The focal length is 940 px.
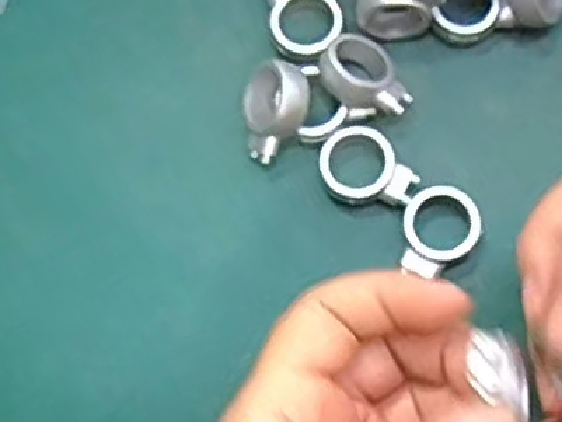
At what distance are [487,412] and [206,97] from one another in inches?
6.63

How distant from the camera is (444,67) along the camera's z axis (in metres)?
0.33

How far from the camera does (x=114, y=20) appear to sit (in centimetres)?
35.2

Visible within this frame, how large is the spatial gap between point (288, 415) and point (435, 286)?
2.03 inches

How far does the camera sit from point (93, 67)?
34.8 centimetres

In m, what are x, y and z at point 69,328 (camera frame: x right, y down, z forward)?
(-0.070, 0.040, 0.323)

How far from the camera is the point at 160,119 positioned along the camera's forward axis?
33.9 cm

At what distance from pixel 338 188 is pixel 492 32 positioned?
0.08 metres

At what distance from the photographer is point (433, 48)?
336mm

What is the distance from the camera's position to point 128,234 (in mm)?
331

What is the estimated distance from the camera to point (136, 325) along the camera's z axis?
0.32 metres

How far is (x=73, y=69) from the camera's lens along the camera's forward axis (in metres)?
0.35

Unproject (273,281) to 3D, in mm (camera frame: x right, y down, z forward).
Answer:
(-2, 24, 322)

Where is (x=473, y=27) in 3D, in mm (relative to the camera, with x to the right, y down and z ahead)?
(69, -65, 329)

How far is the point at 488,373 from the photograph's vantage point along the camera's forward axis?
219 millimetres

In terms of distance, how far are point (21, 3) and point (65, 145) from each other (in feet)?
0.19

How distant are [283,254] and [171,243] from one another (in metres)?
0.04
